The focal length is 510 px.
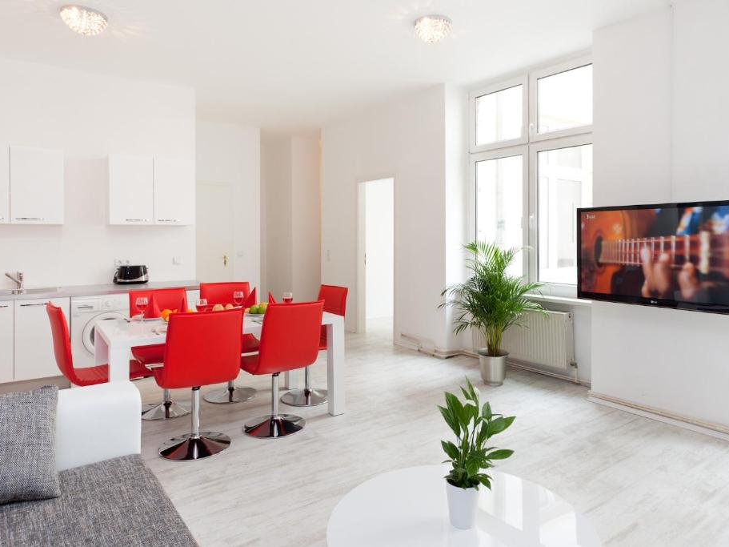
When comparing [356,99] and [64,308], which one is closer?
[64,308]

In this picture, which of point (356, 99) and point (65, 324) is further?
point (356, 99)

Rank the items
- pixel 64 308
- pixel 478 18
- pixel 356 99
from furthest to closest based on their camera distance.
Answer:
1. pixel 356 99
2. pixel 64 308
3. pixel 478 18

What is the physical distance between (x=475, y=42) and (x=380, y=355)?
3.33 meters

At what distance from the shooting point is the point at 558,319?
462 centimetres

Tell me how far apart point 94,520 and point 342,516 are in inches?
28.9

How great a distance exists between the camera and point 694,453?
3.06 m

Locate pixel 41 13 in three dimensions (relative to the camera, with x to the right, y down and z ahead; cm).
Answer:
(-236, -190, 378)

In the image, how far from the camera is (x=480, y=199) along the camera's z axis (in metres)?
5.60

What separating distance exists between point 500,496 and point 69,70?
5423 mm

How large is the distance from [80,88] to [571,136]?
4.73 meters

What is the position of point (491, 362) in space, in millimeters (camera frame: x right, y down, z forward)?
(1143, 797, 4561)

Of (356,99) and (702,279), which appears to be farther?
(356,99)

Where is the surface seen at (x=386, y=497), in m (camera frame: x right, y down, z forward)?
(0.07, 0.77, 1.75)

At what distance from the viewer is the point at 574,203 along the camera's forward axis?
4605mm

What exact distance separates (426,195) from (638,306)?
2607 mm

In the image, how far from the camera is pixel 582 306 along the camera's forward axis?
451 cm

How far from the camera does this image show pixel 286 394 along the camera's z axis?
427 cm

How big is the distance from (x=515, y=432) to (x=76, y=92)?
506cm

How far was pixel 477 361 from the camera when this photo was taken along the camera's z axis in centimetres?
540

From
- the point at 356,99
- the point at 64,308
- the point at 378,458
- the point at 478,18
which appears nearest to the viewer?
the point at 378,458

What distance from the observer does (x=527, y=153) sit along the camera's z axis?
4984 mm

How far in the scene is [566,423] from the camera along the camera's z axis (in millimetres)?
3593
